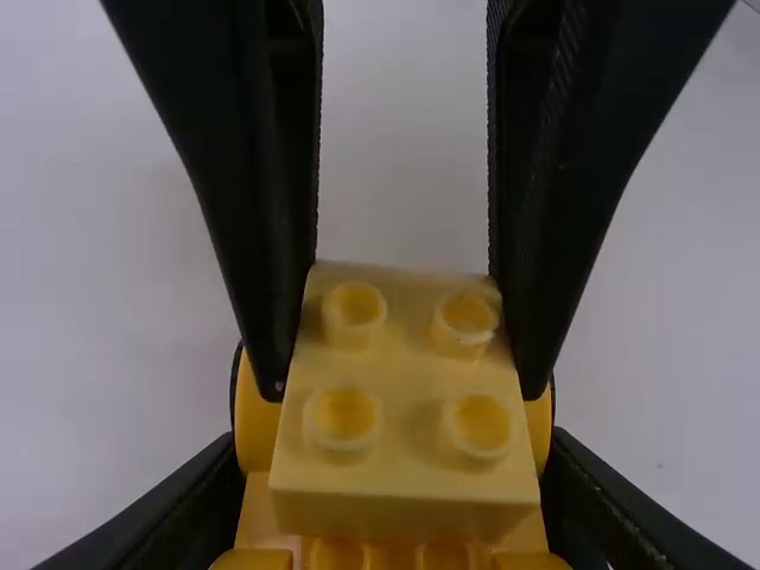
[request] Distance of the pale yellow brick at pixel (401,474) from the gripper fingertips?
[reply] roughly 3.5 centimeters
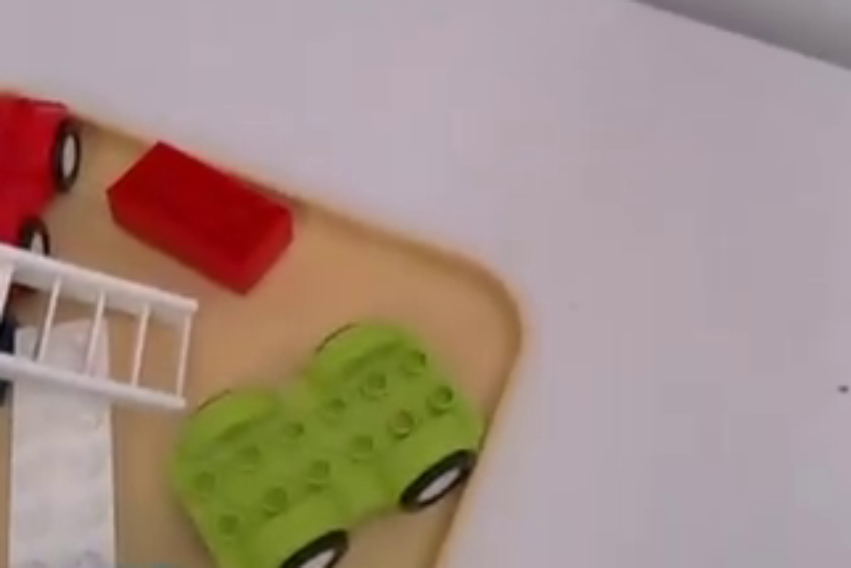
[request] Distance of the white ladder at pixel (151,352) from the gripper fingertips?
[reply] roughly 29.3 centimeters
